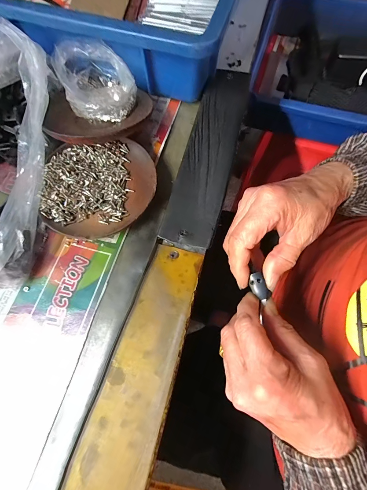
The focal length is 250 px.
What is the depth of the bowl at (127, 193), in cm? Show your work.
Opposite edges: (43, 187), (156, 187)
True span ≈ 11.0 cm
Span in the image = 156 - 43 = 113 px
Depth = focal length · true span / span in the image = 250 · 11.0 / 113 = 24.3 cm
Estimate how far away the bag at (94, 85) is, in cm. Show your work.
Opposite edges: (57, 78), (134, 78)
True span ≈ 8.2 cm
Span in the image = 134 - 57 = 77 px
Depth = focal length · true span / span in the image = 250 · 8.2 / 77 = 26.6 cm
